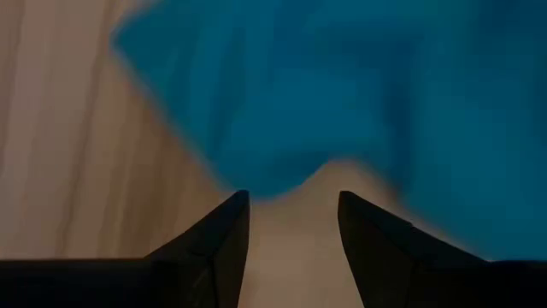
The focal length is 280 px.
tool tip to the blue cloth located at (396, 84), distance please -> About 3.5 in from the blue cloth located at (396, 84).
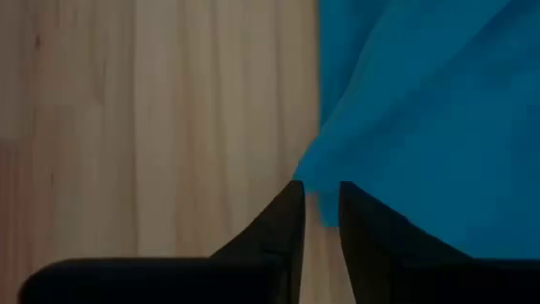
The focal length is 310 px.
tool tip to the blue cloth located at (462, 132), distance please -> About 4.4 in from the blue cloth located at (462, 132).
